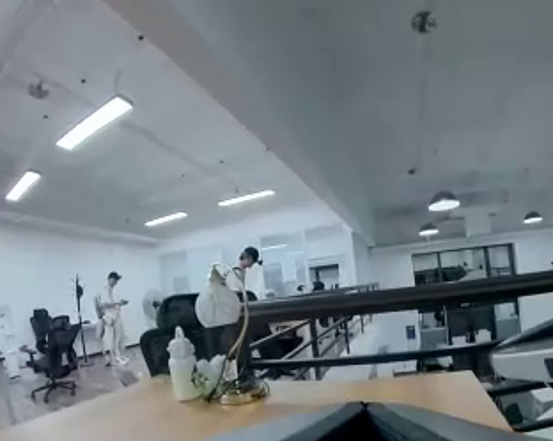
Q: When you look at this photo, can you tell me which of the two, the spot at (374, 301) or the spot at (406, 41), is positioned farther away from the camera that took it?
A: spot at (406, 41)
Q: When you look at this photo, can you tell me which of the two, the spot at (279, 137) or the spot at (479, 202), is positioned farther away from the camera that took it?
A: spot at (479, 202)
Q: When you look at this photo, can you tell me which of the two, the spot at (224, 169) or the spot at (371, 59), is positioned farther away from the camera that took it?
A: spot at (224, 169)
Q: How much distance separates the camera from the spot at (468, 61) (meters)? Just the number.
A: 2.5
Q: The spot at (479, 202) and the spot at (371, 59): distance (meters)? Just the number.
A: 4.9
